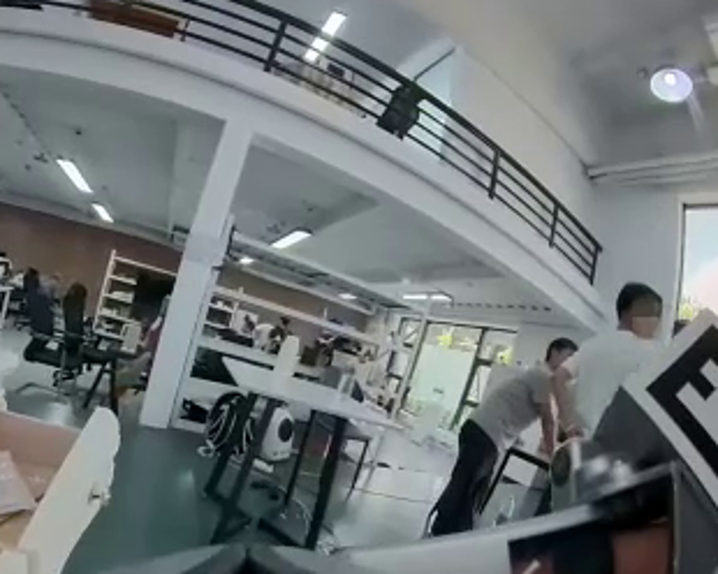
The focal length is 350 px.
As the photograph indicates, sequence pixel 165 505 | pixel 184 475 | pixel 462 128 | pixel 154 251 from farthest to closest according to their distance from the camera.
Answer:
pixel 154 251, pixel 462 128, pixel 184 475, pixel 165 505

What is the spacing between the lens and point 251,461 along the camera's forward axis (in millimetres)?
1211

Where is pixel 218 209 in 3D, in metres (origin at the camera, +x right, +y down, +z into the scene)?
(-0.948, -0.578, 2.334)

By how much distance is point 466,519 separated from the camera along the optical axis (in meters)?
1.779

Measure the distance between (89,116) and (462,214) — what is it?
3.684 metres

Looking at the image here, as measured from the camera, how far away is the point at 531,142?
4.601 meters

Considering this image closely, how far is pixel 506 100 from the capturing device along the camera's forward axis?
4.420m

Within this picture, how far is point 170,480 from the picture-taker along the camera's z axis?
142.9 cm

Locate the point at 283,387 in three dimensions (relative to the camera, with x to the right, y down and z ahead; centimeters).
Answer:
(-27.1, 37.4, 124.5)

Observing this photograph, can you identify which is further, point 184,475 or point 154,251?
point 154,251

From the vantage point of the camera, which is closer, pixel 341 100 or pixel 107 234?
pixel 341 100

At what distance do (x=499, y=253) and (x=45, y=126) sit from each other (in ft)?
16.375

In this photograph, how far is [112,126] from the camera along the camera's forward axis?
111.26 inches

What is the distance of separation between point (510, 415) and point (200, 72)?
2983 millimetres

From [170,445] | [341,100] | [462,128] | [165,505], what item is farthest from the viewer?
[462,128]

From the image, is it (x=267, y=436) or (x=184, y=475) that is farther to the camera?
(x=267, y=436)

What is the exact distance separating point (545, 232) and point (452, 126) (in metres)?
1.801

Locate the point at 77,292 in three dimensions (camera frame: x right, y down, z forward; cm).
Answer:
(-278.6, -6.4, 278.1)

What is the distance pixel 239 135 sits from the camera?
242.2 cm

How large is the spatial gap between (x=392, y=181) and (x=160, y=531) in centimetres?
299.2

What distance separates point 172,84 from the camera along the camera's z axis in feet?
7.154

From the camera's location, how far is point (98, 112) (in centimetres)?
256.3

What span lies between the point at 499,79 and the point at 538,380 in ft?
13.186
